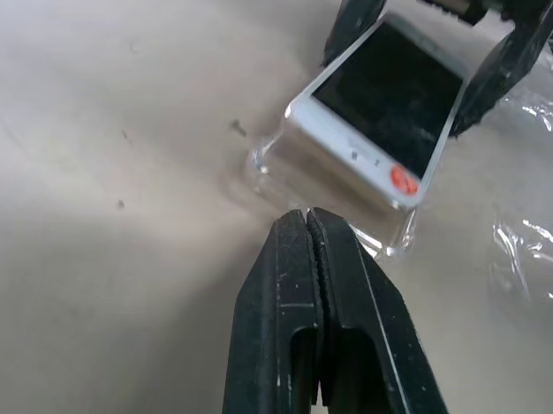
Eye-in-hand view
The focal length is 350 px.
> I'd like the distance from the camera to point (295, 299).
6.1 centimeters
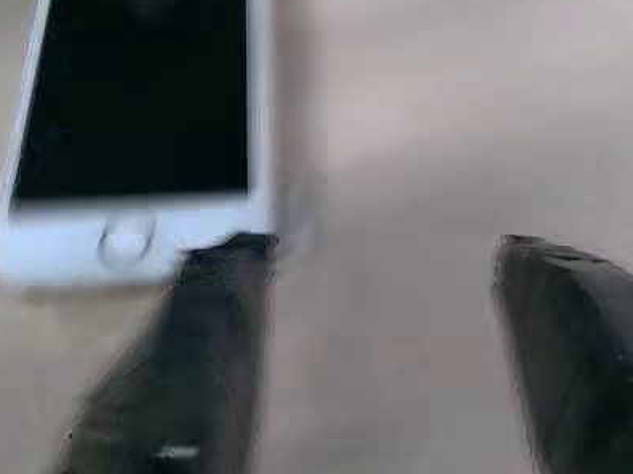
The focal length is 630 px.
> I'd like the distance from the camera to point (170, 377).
6.3 centimeters
